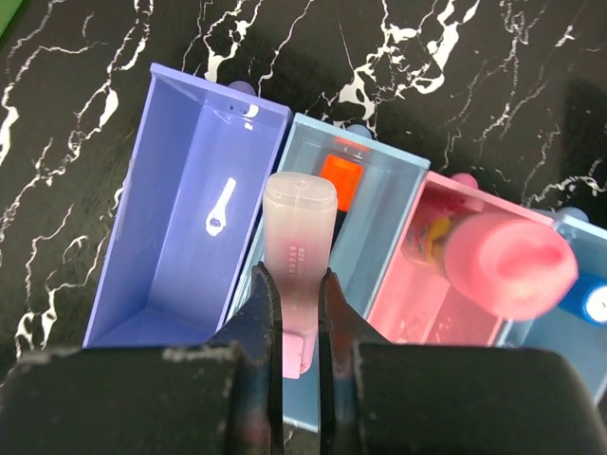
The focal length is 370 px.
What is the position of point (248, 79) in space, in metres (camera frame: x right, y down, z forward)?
(-0.041, -0.107, 0.259)

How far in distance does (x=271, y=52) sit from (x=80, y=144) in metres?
0.15

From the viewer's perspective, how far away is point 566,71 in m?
0.26

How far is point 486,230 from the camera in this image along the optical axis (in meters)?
0.15

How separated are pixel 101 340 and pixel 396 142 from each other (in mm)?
233

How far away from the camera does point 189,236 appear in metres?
0.27

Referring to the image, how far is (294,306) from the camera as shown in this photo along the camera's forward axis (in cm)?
14.0

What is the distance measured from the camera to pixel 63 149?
10.49 inches

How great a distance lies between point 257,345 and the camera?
0.08m

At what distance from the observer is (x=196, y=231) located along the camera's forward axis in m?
0.27

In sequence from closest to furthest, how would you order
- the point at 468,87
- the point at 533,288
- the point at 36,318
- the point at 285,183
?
the point at 285,183 → the point at 533,288 → the point at 468,87 → the point at 36,318

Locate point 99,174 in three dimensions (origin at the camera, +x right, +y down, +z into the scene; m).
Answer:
(-0.152, -0.041, 0.269)

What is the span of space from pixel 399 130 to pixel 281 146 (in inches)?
4.20

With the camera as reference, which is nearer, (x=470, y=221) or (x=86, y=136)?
(x=470, y=221)

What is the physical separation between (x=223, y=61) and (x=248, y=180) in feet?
0.28

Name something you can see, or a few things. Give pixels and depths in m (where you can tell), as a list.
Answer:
- pink highlighter (296, 257): 0.129 m
- blue-capped bottle (593, 305): 0.213 m
- orange-capped black marker (339, 181)
- pink-capped tube (507, 261): 0.144 m
- light blue bin (384, 238): 0.220 m

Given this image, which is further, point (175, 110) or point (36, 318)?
point (36, 318)

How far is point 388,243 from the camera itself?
0.21 meters
